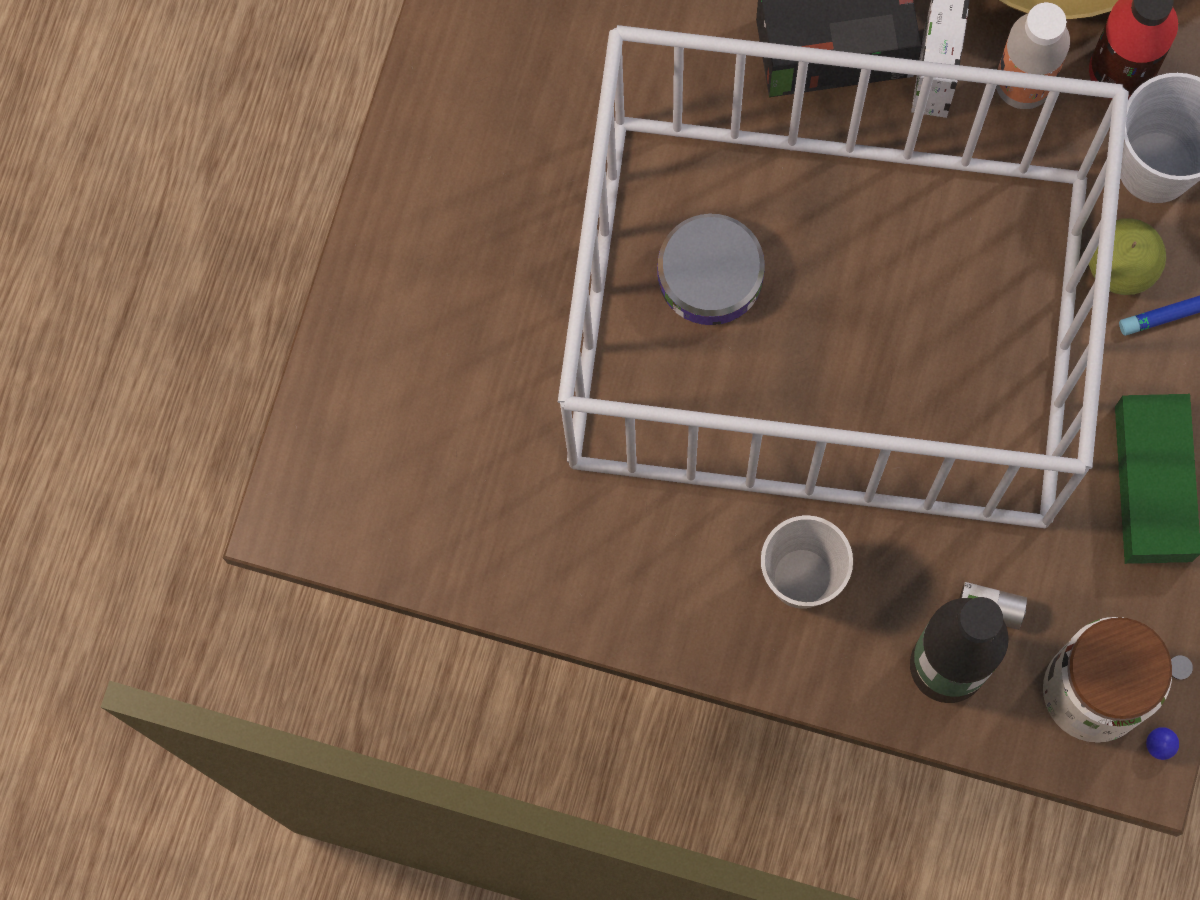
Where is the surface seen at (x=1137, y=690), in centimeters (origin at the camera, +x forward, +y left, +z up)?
(203.8, -39.3, -17.6)

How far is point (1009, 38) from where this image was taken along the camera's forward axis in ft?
7.174

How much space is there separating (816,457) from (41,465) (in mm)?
1331

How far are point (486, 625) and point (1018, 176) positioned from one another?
56.1 cm

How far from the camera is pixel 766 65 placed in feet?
7.415

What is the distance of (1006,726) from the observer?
2164 mm

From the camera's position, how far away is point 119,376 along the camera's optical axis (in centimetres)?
315.5

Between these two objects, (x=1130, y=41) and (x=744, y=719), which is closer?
(x=1130, y=41)

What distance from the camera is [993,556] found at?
7.196 feet

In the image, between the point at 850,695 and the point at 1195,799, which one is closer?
the point at 850,695

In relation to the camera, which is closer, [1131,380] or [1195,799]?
[1131,380]

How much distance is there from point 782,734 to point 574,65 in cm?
101.1

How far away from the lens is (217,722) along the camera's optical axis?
198.0 cm

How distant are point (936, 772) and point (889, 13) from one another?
1.087 m

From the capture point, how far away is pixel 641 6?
229.9 cm

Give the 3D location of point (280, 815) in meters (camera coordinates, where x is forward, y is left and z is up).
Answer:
(2.754, 0.315, -0.361)

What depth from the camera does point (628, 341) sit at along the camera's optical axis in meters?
2.237
